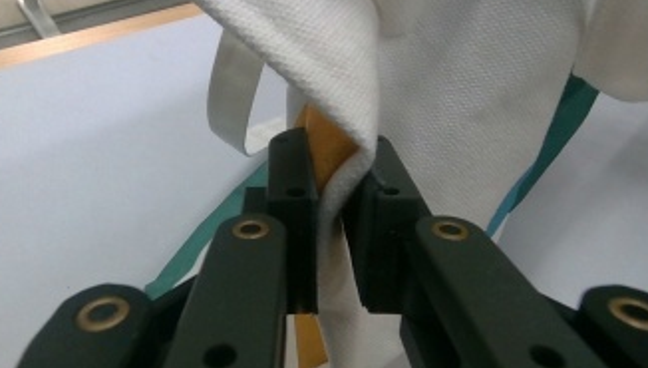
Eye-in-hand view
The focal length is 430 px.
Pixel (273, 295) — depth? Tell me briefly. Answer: Around 60 millimeters.
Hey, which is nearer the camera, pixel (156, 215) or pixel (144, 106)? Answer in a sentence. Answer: That's pixel (156, 215).
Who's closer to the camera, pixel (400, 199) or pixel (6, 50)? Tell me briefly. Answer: Going with pixel (400, 199).
